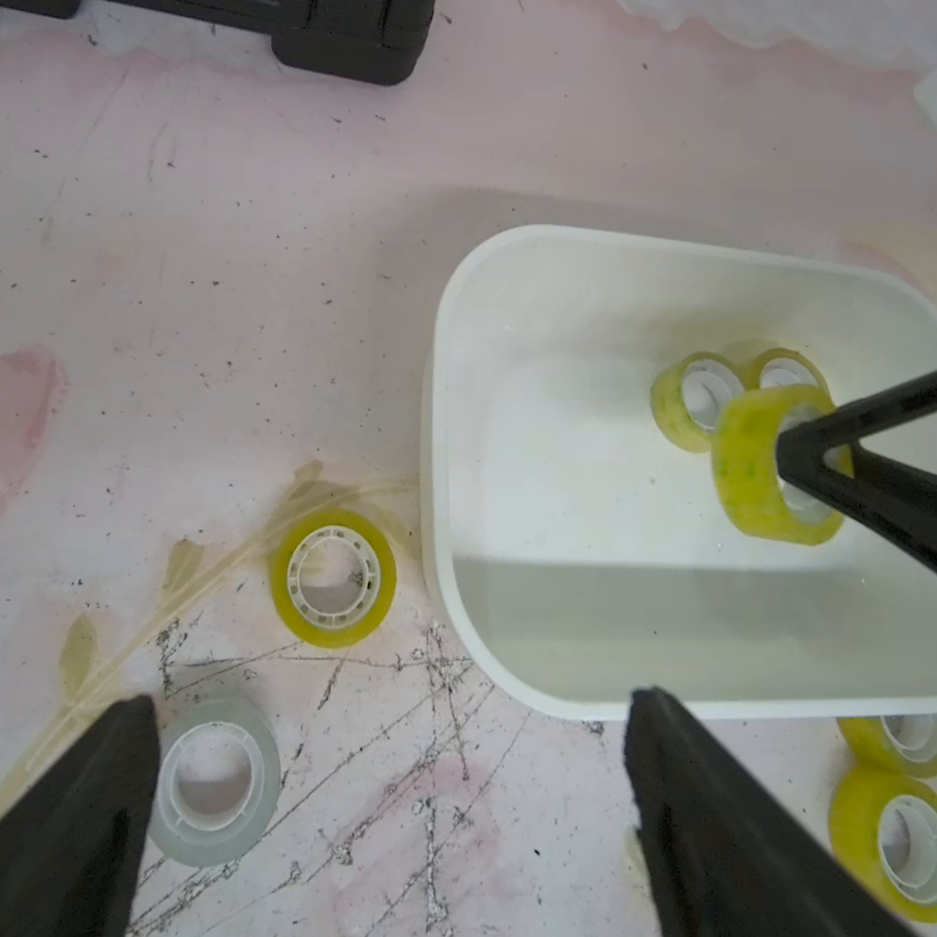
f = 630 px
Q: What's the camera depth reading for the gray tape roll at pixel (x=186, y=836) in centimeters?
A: From where the picture was taken, the gray tape roll at pixel (x=186, y=836) is about 21.9 cm away.
